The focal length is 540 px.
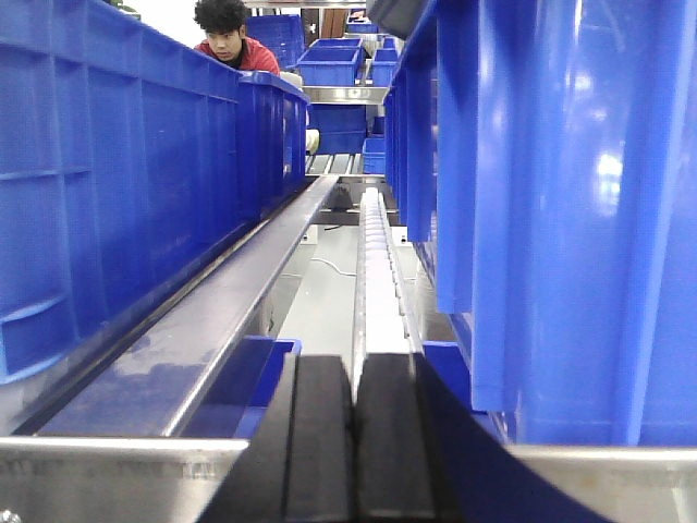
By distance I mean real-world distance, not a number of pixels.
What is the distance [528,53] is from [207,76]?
323mm

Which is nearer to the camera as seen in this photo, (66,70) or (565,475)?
(565,475)

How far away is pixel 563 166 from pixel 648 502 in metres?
0.117

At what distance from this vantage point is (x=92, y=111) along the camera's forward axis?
0.262m

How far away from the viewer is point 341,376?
0.325ft

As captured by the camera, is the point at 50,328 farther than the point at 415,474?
Yes

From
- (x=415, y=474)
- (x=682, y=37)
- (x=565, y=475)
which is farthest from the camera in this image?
(x=565, y=475)

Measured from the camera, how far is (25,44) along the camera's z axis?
20.9 centimetres

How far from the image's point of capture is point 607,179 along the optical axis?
0.534ft

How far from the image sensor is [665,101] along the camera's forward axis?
150mm

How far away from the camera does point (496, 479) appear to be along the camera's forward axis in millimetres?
73

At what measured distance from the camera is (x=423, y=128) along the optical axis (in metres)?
0.418

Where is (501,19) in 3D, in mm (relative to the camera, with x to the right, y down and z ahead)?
(52, -75, 182)

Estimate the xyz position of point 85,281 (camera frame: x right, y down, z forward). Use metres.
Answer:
(-0.127, 0.019, 0.265)

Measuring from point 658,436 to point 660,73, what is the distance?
12.0 cm

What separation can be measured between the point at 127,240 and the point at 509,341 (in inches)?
8.49

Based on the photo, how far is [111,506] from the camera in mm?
190

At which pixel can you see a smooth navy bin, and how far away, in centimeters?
(566, 217), 16.5 centimeters
